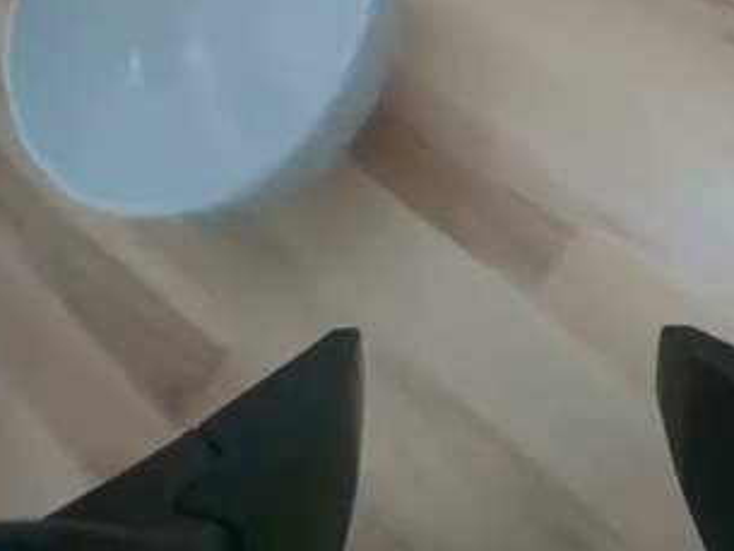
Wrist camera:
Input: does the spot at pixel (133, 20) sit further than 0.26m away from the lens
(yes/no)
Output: yes
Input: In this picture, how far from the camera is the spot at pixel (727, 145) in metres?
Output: approx. 0.258m
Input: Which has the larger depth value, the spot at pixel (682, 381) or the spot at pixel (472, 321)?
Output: the spot at pixel (472, 321)
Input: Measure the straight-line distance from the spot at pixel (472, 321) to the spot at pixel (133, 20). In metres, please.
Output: approx. 0.187m
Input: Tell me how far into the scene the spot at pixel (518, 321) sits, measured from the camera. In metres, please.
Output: approx. 0.281m
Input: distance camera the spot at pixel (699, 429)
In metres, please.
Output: approx. 0.091m
